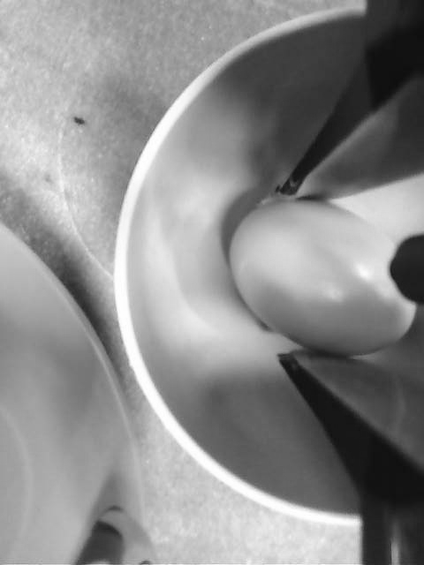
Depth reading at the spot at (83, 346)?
0.114 m
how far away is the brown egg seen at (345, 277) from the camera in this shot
0.105 m
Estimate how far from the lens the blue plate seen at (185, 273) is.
0.125 m
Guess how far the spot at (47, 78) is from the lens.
0.145 m
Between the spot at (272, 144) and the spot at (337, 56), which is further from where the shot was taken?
the spot at (272, 144)
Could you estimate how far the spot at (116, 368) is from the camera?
0.152 m
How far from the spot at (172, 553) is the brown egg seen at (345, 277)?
0.133 m
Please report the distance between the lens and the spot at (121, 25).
0.142 m
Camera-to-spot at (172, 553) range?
0.159 m
